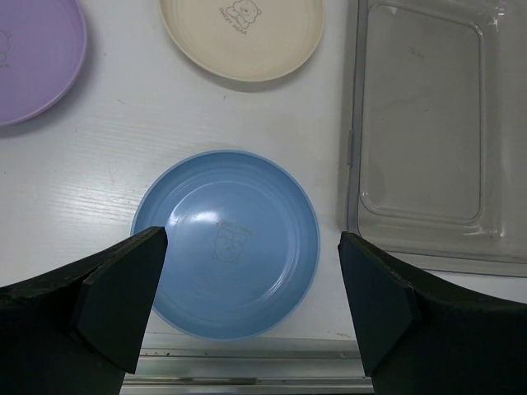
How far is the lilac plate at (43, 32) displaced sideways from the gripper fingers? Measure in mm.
231 millimetres left
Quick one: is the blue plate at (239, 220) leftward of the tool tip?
Yep
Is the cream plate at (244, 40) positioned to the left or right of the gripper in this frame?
Left
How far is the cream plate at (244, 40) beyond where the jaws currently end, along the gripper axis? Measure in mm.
316 millimetres
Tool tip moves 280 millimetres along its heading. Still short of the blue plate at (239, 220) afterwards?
Nope
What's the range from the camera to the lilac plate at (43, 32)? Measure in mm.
341 millimetres
